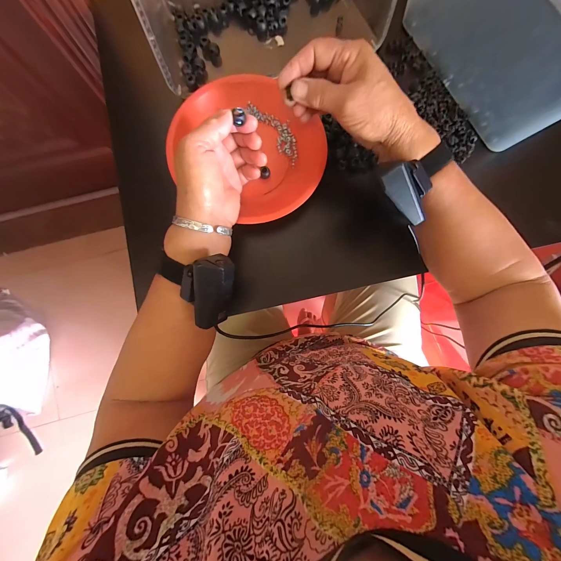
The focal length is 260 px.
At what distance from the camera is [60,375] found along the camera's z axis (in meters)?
1.060

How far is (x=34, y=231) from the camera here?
1034mm

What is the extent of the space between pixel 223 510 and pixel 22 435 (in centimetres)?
143.9

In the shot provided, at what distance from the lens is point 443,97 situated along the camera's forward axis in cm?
35.5

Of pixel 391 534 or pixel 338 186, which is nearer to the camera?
pixel 391 534

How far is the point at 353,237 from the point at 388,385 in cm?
22.5

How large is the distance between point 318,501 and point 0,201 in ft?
5.075

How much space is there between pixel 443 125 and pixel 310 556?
467mm

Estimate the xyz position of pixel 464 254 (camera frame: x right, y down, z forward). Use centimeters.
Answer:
(19.4, -2.7, 27.1)

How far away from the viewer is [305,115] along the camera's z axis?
28.6cm

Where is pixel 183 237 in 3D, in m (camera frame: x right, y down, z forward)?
(-0.091, -0.040, 0.241)

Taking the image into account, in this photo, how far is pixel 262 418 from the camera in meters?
0.229

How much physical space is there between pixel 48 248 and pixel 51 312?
26.8 cm

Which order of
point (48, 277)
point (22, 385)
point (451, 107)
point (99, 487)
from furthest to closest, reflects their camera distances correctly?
point (48, 277) > point (22, 385) > point (451, 107) > point (99, 487)

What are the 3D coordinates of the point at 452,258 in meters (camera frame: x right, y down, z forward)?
(0.188, -0.024, 0.281)

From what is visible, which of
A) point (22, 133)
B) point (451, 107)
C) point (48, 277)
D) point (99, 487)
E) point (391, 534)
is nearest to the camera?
point (391, 534)

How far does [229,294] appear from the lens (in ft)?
0.799

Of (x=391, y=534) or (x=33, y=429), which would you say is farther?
(x=33, y=429)

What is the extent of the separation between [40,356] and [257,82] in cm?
121.4

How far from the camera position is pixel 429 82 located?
358 mm

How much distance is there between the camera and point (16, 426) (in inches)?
40.44

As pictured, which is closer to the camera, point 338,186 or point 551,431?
point 551,431

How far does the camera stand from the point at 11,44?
538 millimetres
